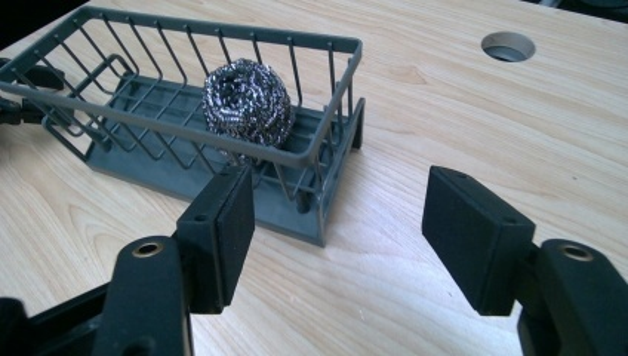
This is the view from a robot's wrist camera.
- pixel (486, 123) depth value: 10.8 inches
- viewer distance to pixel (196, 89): 11.1 inches
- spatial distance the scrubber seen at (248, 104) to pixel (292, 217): 3.2 inches
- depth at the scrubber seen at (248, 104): 8.1 inches
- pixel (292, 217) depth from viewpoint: 8.9 inches
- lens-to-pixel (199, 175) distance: 10.1 inches
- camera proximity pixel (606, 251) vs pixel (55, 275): Pixel (606, 251)
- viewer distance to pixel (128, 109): 11.3 inches
